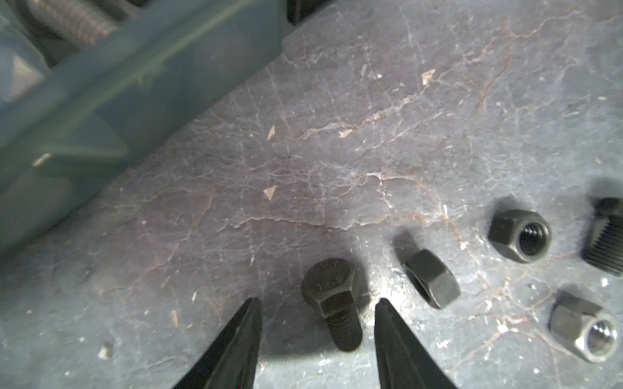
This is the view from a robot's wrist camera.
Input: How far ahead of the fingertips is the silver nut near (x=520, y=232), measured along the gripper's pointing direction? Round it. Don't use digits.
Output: two centimetres
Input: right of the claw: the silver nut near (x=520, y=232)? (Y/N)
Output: Y
